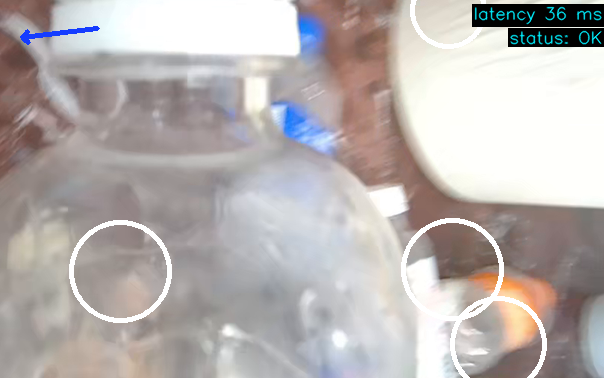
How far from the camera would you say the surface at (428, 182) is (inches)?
Roughly 18.7 in

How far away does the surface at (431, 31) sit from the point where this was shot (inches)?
Roughly 16.6 in

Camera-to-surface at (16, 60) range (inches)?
Roughly 8.9 in

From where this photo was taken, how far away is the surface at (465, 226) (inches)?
Roughly 20.2 in

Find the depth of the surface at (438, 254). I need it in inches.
Roughly 18.9 in

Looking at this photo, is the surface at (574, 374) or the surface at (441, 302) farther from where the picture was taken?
The surface at (574, 374)

